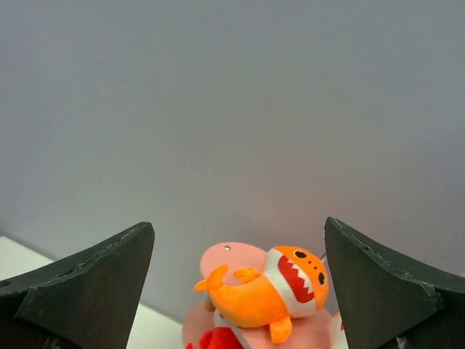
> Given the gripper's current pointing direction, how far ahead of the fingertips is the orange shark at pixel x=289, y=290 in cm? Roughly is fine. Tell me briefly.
Approx. 9 cm.
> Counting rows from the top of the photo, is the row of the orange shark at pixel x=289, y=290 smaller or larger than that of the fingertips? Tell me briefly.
The row number is larger for the orange shark at pixel x=289, y=290.
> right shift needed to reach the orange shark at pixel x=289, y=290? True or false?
true
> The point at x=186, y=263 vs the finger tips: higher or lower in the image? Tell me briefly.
The point at x=186, y=263 is lower in the image.
